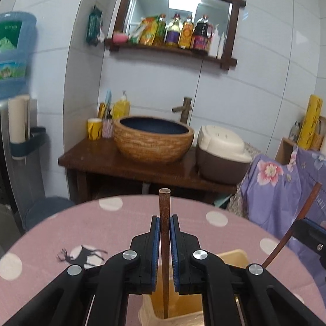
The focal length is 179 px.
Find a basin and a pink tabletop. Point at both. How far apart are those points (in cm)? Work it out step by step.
Basin: at (154, 138), depth ≈ 67.5 cm
Pink tabletop: at (112, 230), depth ≈ 41.3 cm
Gap in the image plane ≈ 29.0 cm
Depth gap = 67.5 - 41.3 = 26.2 cm
Total distance = √(gap in the image plane² + depth gap²) = √(29.0² + 26.2²) = 39.1 cm
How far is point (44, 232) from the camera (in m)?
0.348
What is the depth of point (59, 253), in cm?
31.2
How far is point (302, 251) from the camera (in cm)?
63.5
